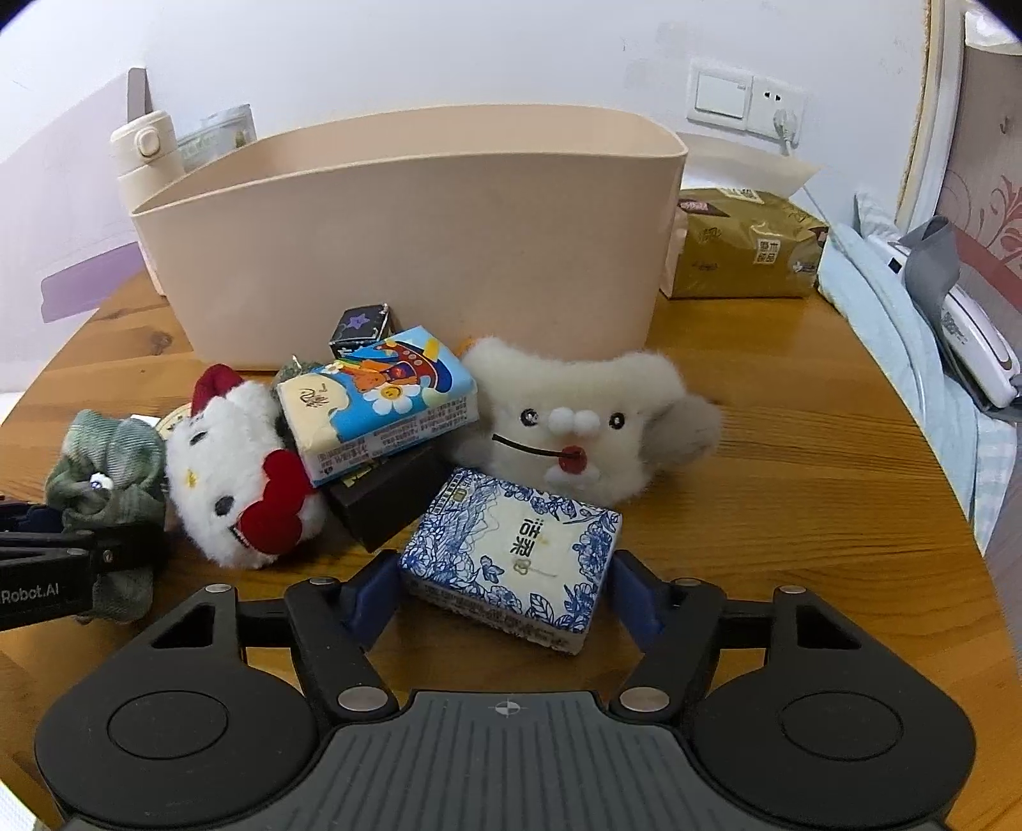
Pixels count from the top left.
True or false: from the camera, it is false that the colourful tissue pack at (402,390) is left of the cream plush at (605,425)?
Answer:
False
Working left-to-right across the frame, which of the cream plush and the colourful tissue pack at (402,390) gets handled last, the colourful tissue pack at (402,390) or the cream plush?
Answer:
The cream plush
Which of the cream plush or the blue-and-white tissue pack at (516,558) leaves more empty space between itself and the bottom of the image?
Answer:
The cream plush
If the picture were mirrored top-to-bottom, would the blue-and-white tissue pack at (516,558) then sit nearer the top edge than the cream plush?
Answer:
Yes
